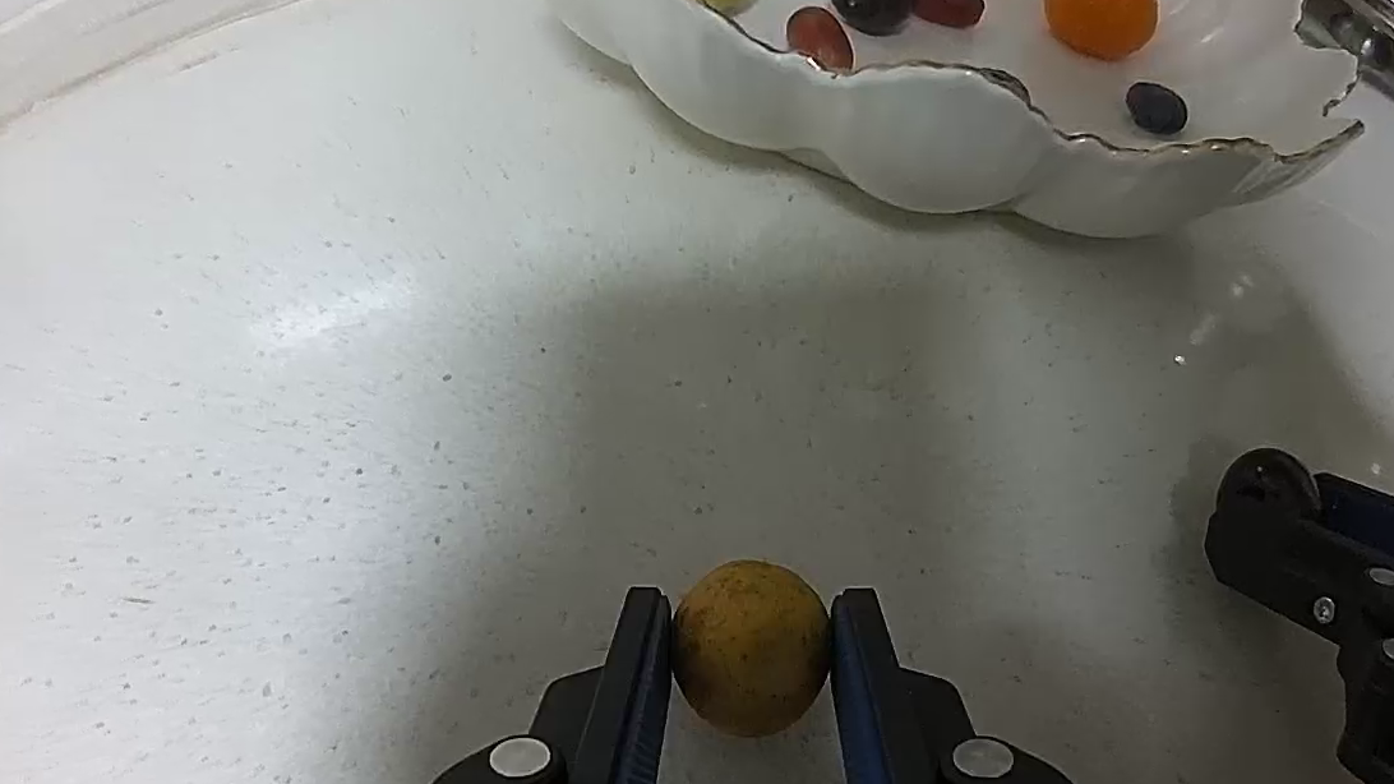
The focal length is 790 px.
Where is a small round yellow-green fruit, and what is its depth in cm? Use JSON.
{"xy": [747, 625], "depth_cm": 11.3}
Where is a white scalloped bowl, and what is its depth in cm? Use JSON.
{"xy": [946, 118], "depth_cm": 13.5}
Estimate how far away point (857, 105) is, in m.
0.14
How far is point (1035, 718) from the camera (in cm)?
13.6
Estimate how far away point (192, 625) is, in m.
0.13
